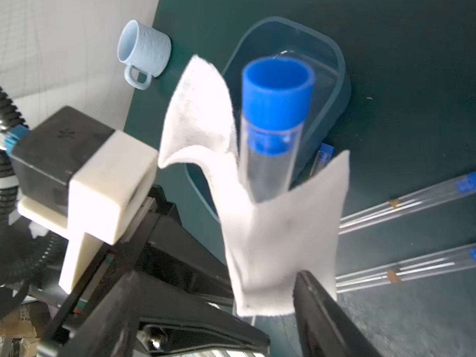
**Question:** Hey, can you tell whether the gripper is left or right of the test tube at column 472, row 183 in this picture?
**Answer:** left

**Question:** Would going 200mm forward take the gripper's fingertips beyond the test tube? (yes/no)
**Answer:** yes

